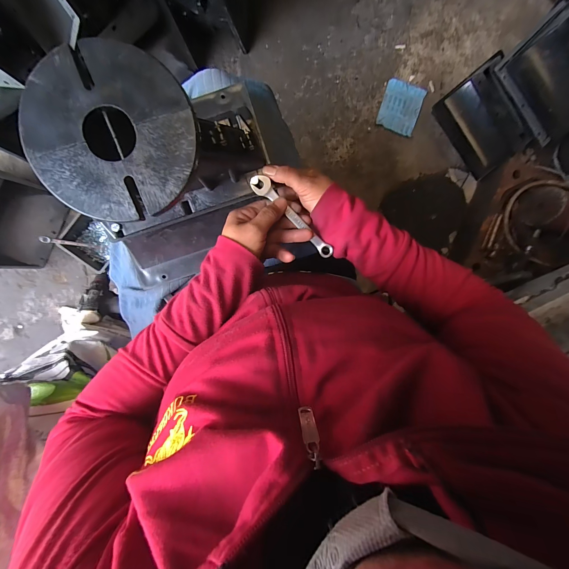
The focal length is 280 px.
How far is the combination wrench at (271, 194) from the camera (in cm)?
35.3
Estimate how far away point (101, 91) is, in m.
0.191
